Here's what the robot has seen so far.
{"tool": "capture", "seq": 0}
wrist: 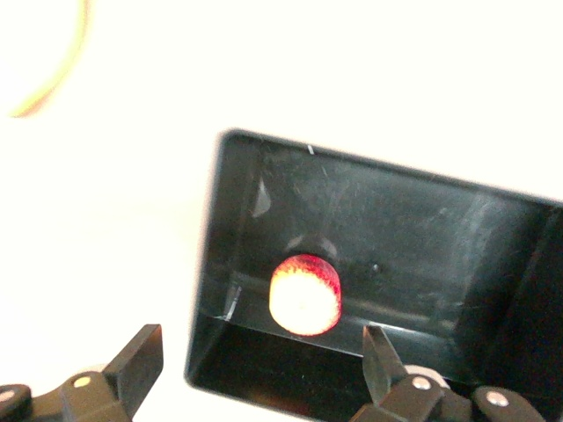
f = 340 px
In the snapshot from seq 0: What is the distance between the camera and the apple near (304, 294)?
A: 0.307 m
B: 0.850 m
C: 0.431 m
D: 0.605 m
A
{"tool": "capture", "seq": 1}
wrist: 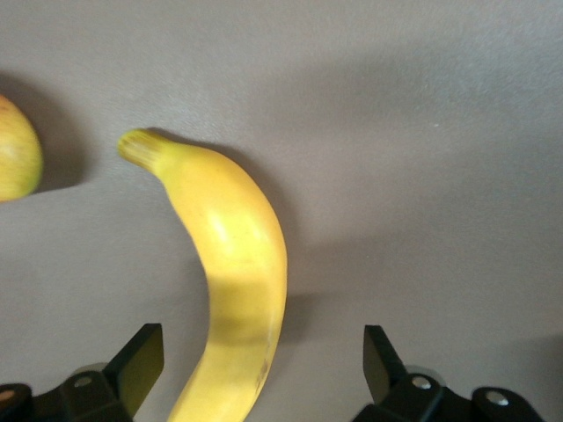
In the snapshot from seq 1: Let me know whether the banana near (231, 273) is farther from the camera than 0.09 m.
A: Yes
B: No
A
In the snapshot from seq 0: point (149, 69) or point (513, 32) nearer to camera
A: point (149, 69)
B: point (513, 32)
B
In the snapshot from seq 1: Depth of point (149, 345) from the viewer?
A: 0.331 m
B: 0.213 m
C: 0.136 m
C
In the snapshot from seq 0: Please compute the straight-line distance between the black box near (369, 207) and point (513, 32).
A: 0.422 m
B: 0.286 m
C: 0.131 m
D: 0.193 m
D
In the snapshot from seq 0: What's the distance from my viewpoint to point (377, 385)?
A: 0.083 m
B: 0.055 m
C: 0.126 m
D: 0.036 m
C
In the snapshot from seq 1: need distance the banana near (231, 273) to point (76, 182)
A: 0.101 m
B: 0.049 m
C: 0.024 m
A
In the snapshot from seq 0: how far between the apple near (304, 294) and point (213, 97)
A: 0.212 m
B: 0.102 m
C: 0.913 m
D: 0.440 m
A
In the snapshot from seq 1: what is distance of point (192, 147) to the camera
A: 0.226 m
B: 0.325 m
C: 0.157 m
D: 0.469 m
C
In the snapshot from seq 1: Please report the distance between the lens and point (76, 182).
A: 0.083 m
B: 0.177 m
B
